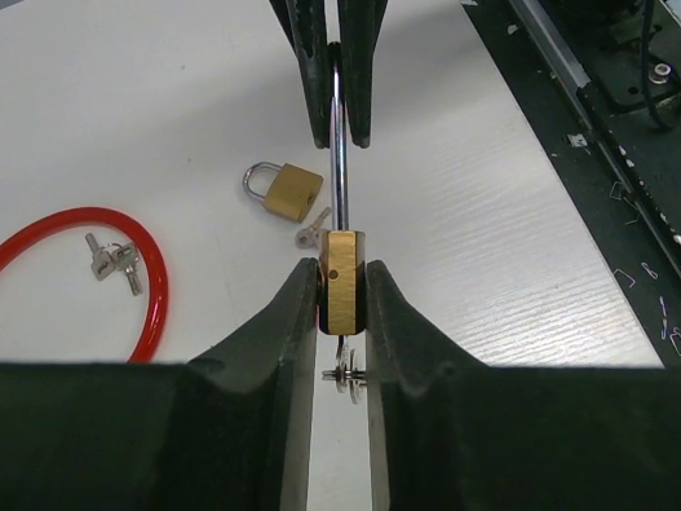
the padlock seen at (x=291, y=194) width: 4 cm
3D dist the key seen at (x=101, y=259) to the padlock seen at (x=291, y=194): 15 cm
